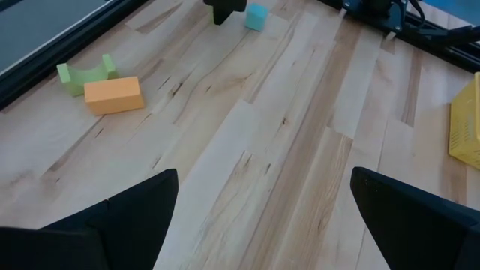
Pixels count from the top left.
| breadth of the orange brick | 4 cm |
| the orange brick depth (from camera) | 29 cm |
| camera depth of the green arch block | 30 cm |
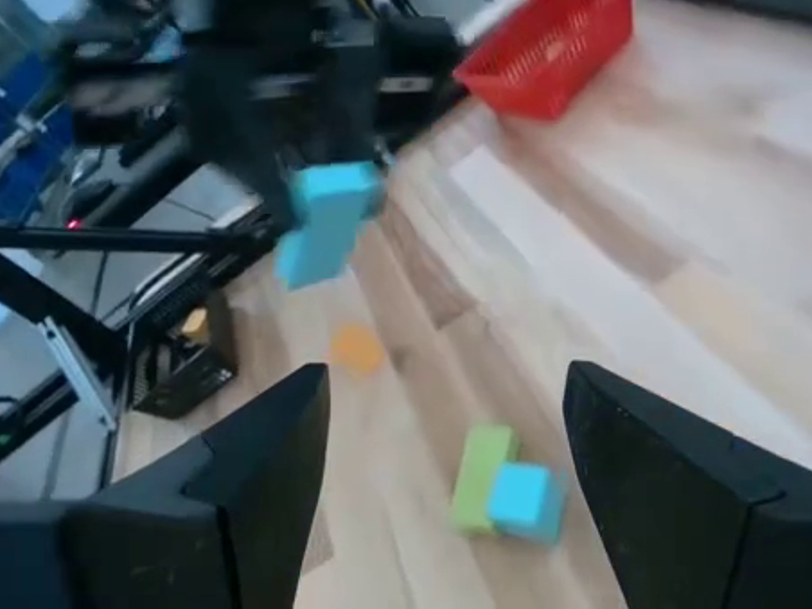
| breadth of the cyan cube @ (525, 502) | 4 cm |
| the orange block @ (358, 351) depth (from camera) | 49 cm |
| camera depth of the green block @ (489, 444) | 35 cm |
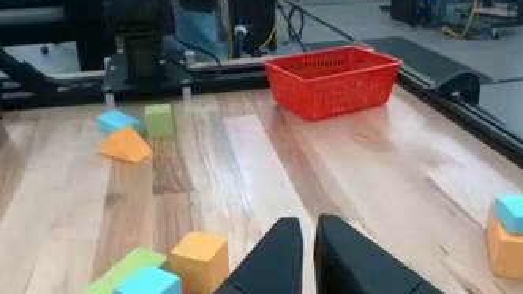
| breadth of the orange block @ (198, 260) | 4 cm |
| the orange block @ (198, 260) depth (from camera) | 34 cm |
| camera depth of the cyan cube @ (149, 293) | 31 cm |
